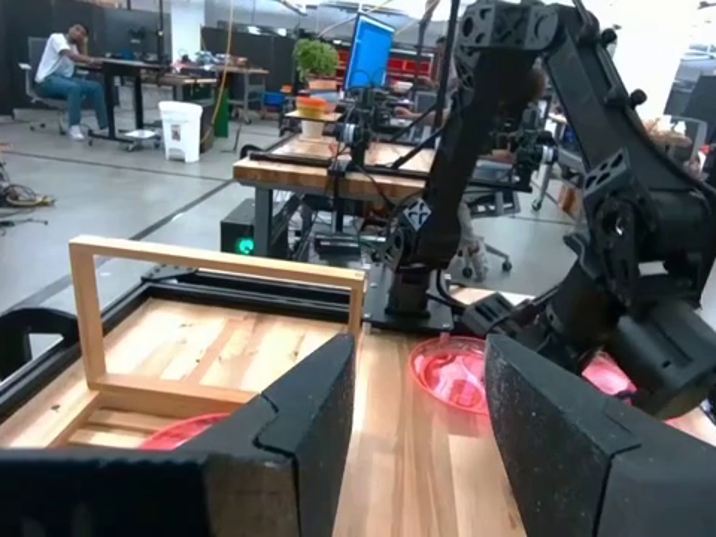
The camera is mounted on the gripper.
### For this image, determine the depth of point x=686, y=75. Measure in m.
4.386

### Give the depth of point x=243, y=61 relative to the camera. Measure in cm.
546.9

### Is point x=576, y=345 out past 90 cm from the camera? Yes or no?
no

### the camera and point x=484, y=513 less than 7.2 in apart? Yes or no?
no

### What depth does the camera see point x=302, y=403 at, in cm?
7.1

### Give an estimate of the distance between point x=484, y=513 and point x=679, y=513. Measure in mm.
403

